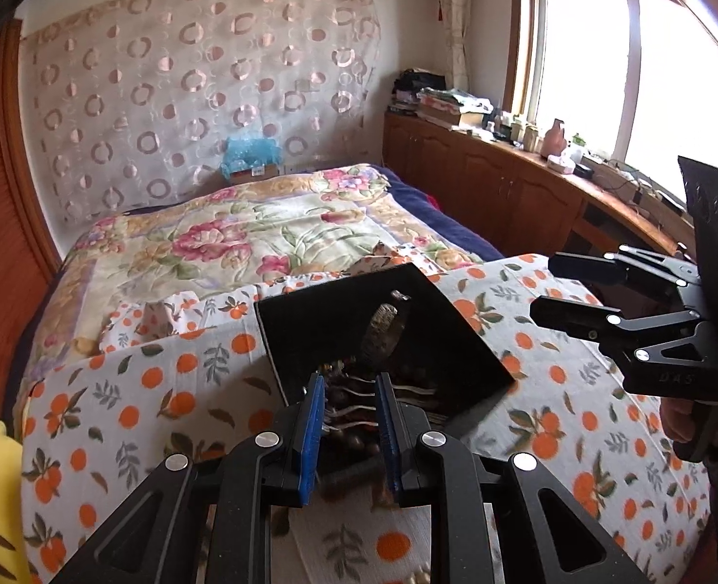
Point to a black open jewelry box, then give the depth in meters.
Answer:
(429, 312), 0.222 meters

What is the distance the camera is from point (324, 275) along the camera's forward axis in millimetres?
740

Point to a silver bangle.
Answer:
(384,332)

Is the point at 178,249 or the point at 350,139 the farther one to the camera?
the point at 350,139

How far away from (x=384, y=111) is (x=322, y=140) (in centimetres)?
52.1

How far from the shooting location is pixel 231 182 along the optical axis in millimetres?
1556

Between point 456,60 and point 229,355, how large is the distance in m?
2.15

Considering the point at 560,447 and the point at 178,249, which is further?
the point at 178,249

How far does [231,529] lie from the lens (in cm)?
4.2

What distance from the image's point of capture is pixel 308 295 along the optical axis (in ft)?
0.68

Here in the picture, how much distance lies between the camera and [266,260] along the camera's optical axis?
31.44 inches

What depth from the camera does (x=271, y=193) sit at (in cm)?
114.0

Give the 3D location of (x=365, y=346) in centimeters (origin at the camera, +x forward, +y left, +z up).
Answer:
(19.1, -0.4, -3.5)

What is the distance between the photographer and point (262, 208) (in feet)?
3.47

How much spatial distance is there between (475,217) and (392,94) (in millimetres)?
1139

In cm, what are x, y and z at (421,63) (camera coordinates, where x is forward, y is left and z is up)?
(172.6, -47.8, 170.7)

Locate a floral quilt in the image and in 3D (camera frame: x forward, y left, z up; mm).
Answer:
(234, 234), at (909, 403, 190)

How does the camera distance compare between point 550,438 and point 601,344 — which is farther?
point 550,438

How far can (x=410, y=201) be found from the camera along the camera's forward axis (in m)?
1.17

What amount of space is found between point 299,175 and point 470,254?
32.12 inches
